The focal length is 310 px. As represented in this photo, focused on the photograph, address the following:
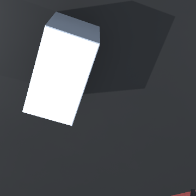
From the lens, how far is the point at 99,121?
33.4 centimetres

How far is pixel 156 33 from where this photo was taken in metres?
0.29

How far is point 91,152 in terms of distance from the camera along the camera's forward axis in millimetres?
350

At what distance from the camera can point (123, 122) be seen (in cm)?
33.4

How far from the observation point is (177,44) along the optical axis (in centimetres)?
29.9

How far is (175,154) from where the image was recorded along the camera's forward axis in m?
0.35

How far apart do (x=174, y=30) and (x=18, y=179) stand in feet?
0.80

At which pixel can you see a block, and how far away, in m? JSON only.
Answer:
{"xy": [62, 69], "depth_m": 0.239}

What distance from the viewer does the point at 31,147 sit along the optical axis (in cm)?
34.7

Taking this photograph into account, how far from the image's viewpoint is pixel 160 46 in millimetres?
299

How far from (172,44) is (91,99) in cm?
10.0

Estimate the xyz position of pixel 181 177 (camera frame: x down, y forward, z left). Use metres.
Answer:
(0.096, 0.365, -0.100)

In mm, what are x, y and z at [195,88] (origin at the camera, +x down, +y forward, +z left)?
(-10, 318, -103)
